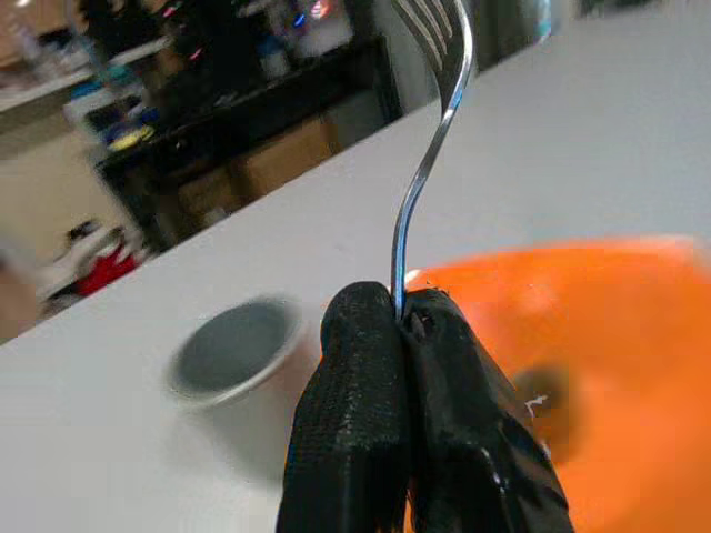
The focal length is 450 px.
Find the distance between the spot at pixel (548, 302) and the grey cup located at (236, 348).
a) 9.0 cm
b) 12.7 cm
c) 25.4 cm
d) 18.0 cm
d
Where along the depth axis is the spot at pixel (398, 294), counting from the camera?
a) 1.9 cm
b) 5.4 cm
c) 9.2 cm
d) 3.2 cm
c
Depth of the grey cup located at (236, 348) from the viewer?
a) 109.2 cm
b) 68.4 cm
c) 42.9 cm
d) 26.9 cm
d
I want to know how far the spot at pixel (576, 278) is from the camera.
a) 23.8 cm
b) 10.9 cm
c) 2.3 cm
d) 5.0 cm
a
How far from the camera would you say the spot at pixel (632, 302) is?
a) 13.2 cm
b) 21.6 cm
b
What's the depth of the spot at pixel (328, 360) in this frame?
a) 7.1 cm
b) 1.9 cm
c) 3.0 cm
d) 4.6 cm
a
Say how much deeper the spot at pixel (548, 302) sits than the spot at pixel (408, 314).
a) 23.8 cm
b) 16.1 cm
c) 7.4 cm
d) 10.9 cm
b
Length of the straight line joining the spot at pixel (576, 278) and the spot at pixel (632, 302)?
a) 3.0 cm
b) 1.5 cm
a
